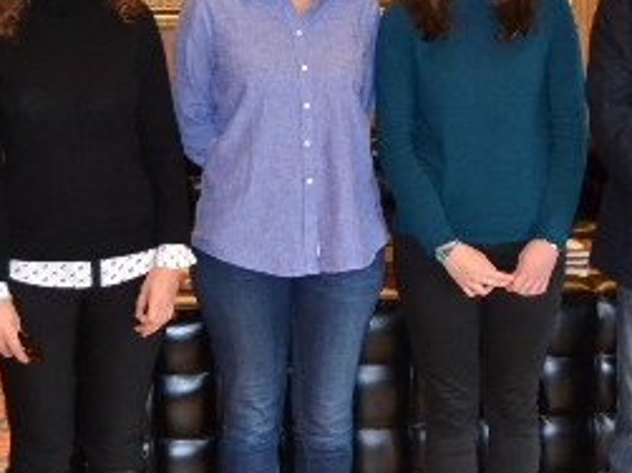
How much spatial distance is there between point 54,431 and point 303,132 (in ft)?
2.38

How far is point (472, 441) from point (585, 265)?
0.84m

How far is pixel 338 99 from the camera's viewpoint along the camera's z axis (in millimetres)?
3160

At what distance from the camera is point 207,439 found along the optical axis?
365 cm

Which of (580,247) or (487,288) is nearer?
(487,288)

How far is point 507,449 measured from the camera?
10.8 feet

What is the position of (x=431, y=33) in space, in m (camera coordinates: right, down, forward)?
(0.22, -0.39, 3.13)

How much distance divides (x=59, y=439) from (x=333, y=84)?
0.84 metres

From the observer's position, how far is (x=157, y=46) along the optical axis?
10.2 feet

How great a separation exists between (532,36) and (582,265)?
979 millimetres

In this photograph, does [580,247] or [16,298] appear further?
[580,247]

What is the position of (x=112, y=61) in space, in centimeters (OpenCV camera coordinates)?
(-37, -32, 304)

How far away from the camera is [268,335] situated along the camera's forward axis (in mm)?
3226

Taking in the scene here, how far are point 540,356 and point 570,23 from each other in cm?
67

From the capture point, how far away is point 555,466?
372 centimetres

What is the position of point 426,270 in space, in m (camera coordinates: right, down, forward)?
(0.22, 0.07, 3.18)

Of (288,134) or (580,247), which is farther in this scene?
(580,247)

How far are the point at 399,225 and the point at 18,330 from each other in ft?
2.42

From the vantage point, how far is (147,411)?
347cm

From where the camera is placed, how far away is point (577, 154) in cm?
318

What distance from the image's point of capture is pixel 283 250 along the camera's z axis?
3.14 metres
